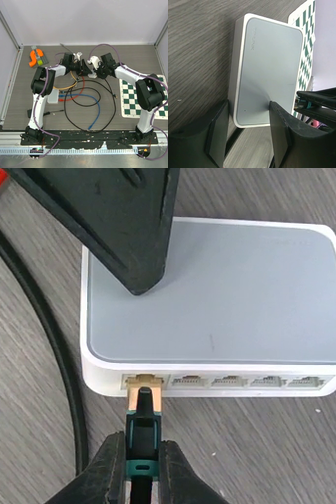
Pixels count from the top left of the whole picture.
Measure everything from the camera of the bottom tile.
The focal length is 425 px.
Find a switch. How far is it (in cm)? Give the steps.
Location: (224, 308)
Opposite edges: (224, 219), (224, 396)
Size in the image = 396 − 219 = 177 px
Real size ≈ 6.8 cm
Distance from the camera = focal length × real size / size in the image = 425 × 6.8 / 177 = 16.3 cm
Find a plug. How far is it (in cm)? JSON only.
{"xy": [142, 428], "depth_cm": 13.8}
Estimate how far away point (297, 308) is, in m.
0.15
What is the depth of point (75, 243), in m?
0.18
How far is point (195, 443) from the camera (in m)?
0.21
